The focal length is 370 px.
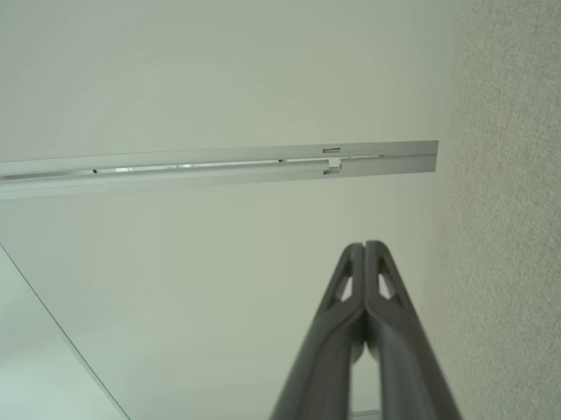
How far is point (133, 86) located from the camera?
713 millimetres

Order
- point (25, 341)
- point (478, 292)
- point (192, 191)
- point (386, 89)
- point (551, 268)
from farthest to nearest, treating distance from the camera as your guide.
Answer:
point (25, 341) > point (192, 191) > point (386, 89) > point (478, 292) > point (551, 268)

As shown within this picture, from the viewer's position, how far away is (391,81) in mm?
656

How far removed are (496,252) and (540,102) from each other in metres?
0.107

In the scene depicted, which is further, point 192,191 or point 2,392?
point 2,392

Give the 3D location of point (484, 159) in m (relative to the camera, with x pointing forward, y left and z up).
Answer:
(0.254, -0.151, 0.039)

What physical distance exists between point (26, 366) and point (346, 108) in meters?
1.073

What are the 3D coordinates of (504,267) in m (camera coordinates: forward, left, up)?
(0.227, -0.151, -0.039)

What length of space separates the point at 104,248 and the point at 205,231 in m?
0.220

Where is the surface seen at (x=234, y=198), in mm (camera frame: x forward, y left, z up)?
(807, 92, 23)

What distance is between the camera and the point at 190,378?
112.9cm

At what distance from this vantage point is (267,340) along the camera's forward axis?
3.440 ft

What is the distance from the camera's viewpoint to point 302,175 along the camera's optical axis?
769 millimetres

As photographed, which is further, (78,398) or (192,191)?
(78,398)

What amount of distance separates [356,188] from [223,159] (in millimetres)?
277

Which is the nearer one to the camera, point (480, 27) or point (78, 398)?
point (480, 27)

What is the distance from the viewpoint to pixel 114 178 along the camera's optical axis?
0.783 m

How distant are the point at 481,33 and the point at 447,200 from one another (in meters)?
0.155

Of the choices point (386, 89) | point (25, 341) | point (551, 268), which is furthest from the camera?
point (25, 341)

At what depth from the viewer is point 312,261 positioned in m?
0.893

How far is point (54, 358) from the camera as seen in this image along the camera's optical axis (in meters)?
1.061

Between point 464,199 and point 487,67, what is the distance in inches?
4.21

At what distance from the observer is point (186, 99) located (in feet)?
2.354
